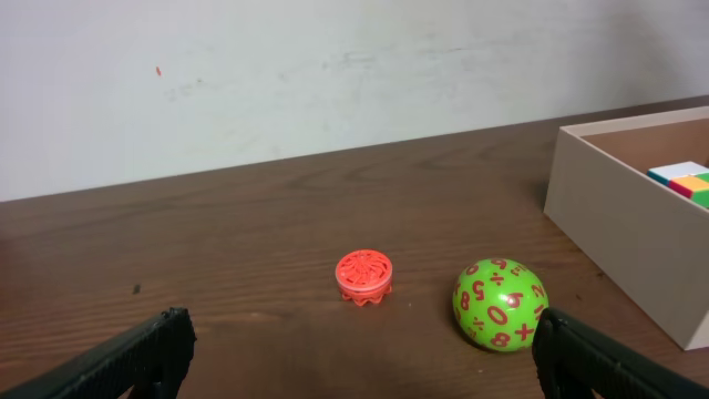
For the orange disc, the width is five centimetres.
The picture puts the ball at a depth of twenty-three centimetres.
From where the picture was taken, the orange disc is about thirty-two centimetres away.
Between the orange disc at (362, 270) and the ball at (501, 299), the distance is twelve centimetres.
